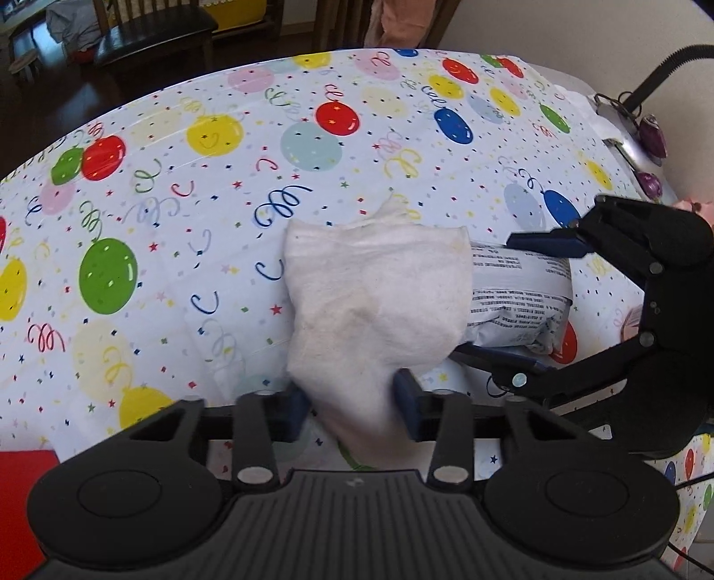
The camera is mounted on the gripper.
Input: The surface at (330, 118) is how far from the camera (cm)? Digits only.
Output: 23.1
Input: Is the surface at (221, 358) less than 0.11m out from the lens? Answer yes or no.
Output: No
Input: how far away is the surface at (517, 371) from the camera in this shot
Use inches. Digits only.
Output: 5.4
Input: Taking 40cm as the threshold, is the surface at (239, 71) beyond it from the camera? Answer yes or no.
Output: No
